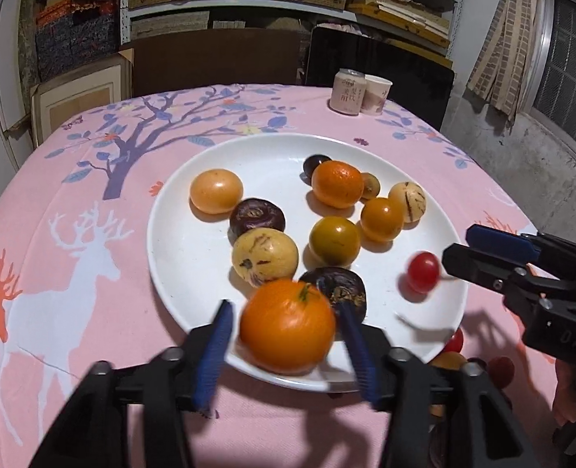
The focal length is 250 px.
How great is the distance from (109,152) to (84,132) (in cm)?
14.8

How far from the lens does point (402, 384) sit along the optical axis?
0.195 feet

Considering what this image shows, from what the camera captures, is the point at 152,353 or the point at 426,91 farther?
the point at 426,91

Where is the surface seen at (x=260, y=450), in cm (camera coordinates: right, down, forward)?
(-1.5, 11.9, 10.1)

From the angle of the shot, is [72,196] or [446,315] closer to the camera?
[446,315]

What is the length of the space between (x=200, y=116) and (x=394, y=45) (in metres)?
1.262

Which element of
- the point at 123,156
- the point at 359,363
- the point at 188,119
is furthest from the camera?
the point at 188,119

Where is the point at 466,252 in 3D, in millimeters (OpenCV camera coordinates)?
(96, 9, 112)

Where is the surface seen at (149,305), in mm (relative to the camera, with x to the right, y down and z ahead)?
(-96, 49, 153)

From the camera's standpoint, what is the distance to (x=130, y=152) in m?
0.280

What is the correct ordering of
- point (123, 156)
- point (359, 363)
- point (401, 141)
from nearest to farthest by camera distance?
point (359, 363) → point (123, 156) → point (401, 141)

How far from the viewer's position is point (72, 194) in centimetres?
21.1

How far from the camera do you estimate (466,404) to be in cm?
4.6

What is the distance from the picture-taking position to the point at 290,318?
0.107 meters

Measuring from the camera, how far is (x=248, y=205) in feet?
0.625

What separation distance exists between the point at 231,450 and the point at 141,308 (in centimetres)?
11.0

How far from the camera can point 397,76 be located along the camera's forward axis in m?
1.136

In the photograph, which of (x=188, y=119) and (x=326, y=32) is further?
(x=326, y=32)

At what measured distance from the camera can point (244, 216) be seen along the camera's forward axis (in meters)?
0.183

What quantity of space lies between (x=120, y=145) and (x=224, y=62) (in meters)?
0.996

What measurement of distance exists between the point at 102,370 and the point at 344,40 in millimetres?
1391

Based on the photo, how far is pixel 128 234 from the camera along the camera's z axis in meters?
0.191

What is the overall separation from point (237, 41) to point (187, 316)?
1.285 meters
